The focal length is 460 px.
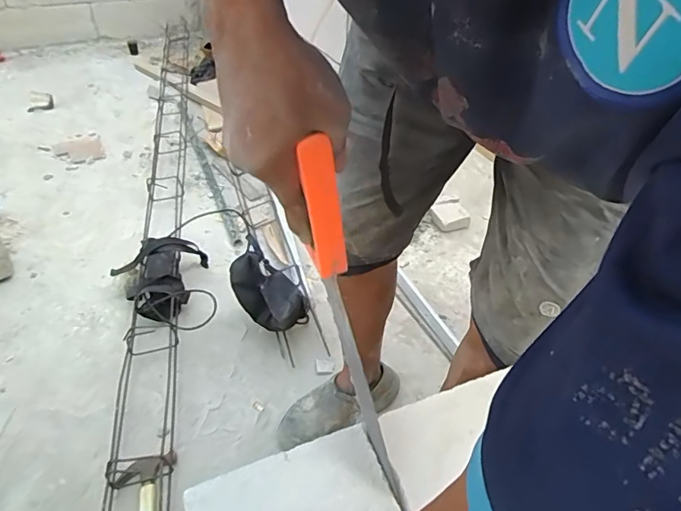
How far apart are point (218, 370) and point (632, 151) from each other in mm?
1063

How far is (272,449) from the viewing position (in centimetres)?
96.3

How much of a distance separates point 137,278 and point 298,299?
0.501 m

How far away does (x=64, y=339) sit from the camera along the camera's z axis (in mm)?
1182

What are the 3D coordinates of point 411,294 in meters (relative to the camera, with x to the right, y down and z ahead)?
(0.204, 0.112, 1.324)

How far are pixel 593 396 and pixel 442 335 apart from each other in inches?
43.90

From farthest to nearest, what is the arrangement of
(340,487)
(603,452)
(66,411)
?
(66,411)
(340,487)
(603,452)

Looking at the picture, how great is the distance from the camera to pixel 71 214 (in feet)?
5.113

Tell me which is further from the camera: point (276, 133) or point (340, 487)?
point (340, 487)

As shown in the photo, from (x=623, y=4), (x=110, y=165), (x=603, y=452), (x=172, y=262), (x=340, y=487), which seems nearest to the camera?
(x=603, y=452)

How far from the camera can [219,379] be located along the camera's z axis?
1.091m

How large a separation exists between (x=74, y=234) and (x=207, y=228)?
42.1 cm

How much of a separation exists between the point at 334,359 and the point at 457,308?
0.394 metres

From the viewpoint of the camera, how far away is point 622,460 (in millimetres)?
105

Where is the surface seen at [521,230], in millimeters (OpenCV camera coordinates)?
(198, -28, 508)

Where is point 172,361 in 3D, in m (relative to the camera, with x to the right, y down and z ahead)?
(-0.394, 0.250, 1.087)

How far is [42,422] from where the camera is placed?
101.5 centimetres

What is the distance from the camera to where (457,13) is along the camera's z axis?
186mm

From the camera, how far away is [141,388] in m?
1.061

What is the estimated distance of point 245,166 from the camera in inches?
11.42

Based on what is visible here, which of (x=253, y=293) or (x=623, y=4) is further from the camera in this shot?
(x=253, y=293)

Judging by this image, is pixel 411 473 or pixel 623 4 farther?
pixel 411 473

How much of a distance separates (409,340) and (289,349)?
306 mm
